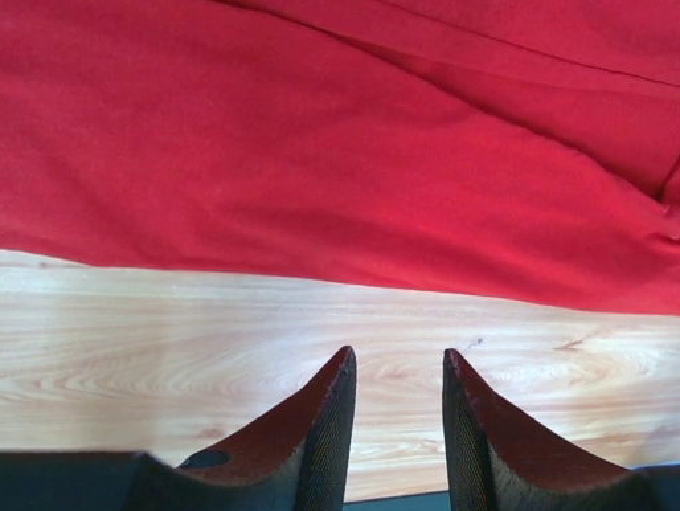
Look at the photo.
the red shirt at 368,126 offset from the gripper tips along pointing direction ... 12 centimeters
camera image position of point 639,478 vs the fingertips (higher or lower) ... lower
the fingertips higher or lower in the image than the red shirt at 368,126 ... lower
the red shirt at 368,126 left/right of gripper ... left
